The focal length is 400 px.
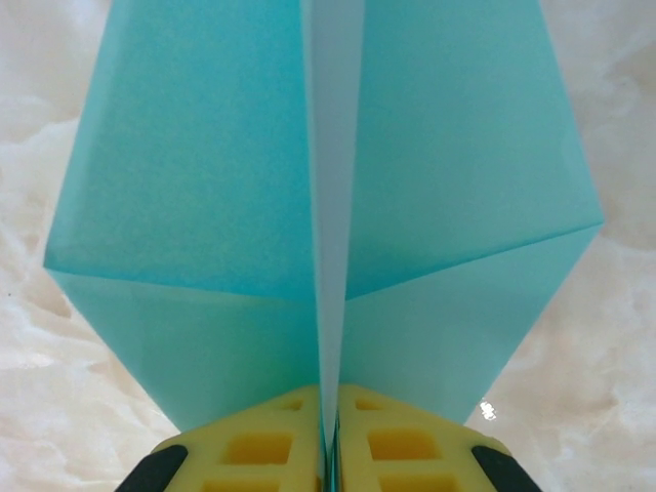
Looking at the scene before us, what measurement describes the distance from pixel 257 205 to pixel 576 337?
87 mm

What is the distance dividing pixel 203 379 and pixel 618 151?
11.9 centimetres

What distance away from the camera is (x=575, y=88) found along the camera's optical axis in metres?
0.085

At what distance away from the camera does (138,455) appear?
12.6cm

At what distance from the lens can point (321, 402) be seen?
0.261 ft

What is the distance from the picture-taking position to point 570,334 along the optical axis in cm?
10.2

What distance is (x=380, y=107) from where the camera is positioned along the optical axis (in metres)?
0.089

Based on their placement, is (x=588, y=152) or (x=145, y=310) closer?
(x=588, y=152)

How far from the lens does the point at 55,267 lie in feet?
0.352

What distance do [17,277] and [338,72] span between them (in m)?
0.102

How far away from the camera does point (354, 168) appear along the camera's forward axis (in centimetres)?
9.4

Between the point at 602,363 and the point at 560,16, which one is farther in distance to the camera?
the point at 602,363

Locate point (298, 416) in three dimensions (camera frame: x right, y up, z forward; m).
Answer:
(-0.005, -0.030, 0.073)

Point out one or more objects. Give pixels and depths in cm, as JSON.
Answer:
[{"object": "paper plane", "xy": [206, 196], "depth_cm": 9.8}]

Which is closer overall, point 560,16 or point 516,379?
point 560,16

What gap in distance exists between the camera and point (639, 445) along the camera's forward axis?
0.362ft

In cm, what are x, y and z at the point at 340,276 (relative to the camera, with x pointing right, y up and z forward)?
(0.3, -0.6, 10.2)
